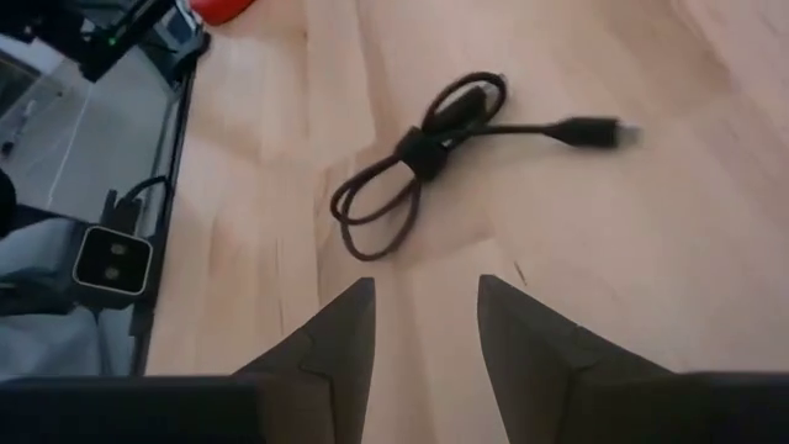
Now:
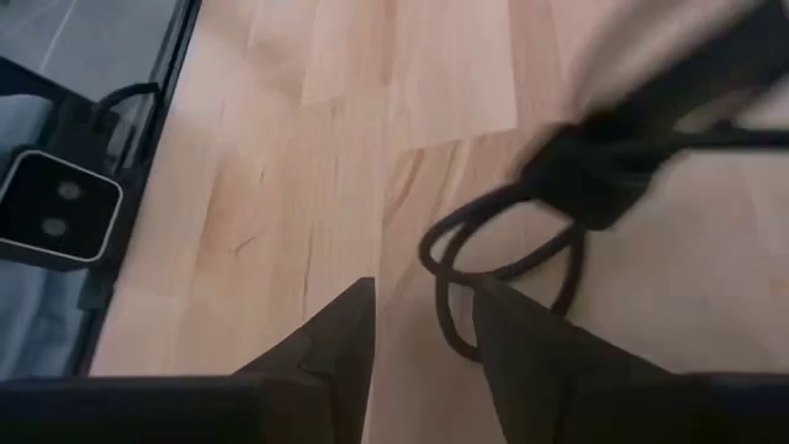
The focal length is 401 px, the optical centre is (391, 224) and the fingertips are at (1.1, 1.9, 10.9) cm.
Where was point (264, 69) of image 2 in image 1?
[234, 147]
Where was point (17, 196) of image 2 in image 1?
[88, 255]
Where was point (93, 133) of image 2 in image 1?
[127, 211]
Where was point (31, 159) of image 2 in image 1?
[94, 232]
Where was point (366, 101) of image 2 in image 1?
[297, 149]
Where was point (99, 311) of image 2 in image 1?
[145, 332]
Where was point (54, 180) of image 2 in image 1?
[108, 243]
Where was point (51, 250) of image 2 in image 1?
[112, 288]
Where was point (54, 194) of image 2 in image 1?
[109, 252]
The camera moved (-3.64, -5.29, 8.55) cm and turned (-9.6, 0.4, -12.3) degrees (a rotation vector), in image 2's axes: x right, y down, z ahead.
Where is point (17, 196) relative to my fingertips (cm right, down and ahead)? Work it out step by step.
Match in image 1: (88, 255)
Lens distortion: small
With the camera's turn undone = (88, 255) rotated by (9.6, -0.4, 12.3) degrees = (87, 121)
Shift in y = 121 − 196 = -75 px
Pixels from centre = 121 − 224 = -103 px
Depth = (focal length × move down − pixels from centre × move ahead) ÷ shift = (401 × (-5.29) − (-103) × 8.55) ÷ (-75) = (-2121.29 − (-880.65)) ÷ (-75) = -1240.64 ÷ (-75) = 16.5 cm
Right of the camera = (x − centre x) × depth ÷ focal length = (17 − 391) × 16.5 ÷ 401 = -15.4 cm
Down from the camera = (y − centre y) × depth ÷ focal length = (196 − 224) × 16.5 ÷ 401 = -1.2 cm
From the fingertips = (right, down, depth) − fingertips = (-15.4, -1.2, 16.5) − (1.1, 1.9, 10.9) = (-16.5, -3.1, 5.6) cm
Between the fingers? no
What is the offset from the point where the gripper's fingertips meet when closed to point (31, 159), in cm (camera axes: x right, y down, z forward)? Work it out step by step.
Match in image 1: (94, 232)
Lens distortion: small
With the camera's turn undone = (94, 232) rotated by (9.6, -0.4, 12.3) degrees = (95, 99)
Shift in x = 95 − 31 = 64 px
Pixels from centre = 95 − 391 = -296 px
Depth = (focal length × move right − pixels from centre × move ahead) ÷ shift = (401 × (-3.64) − (-296) × 8.55) ÷ 64 = (-1459.64 − (-2530.8)) ÷ 64 = 1071.16 ÷ 64 = 16.7 cm
Right of the camera ≈ -15.2 cm
Down from the camera ≈ -2.7 cm
From the fingertips = (right, down, depth) − fingertips = (-15.2, -2.7, 16.7) − (1.1, 1.9, 10.9) = (-16.3, -4.6, 5.8) cm
Between the fingers? no
